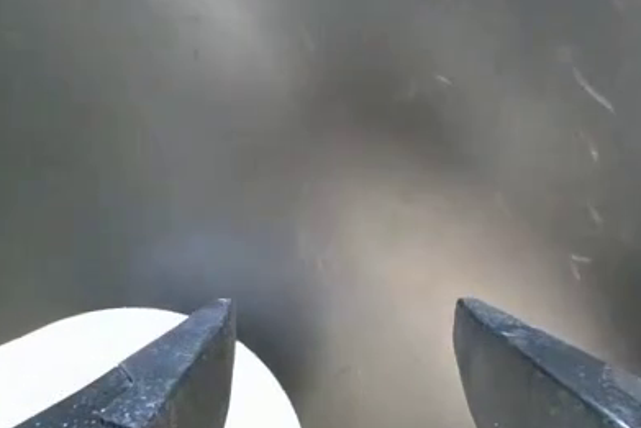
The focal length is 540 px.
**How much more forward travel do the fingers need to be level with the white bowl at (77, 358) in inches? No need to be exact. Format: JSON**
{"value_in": 3}

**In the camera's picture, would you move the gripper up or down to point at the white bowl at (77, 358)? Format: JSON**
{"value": "down"}

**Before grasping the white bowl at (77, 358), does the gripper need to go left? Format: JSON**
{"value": true}

